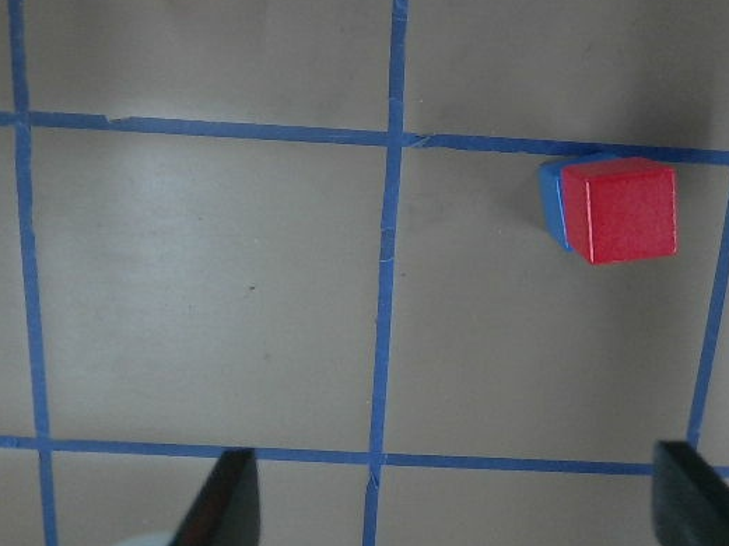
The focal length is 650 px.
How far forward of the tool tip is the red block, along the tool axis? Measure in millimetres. 196 mm
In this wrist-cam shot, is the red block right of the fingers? yes
